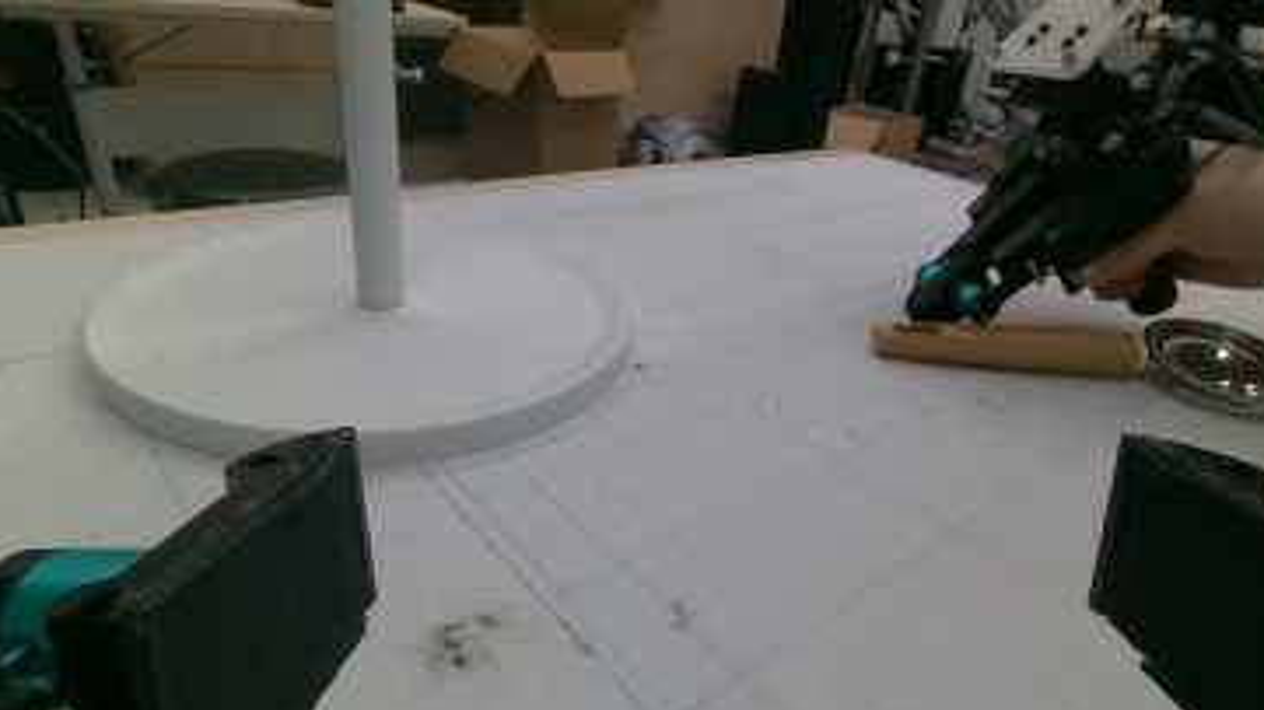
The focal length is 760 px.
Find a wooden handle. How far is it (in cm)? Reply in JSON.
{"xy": [1013, 348], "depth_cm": 34.9}
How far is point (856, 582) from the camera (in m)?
0.219
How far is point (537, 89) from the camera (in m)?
2.168
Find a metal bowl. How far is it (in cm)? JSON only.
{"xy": [1220, 365], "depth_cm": 36.2}
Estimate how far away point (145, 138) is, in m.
1.693
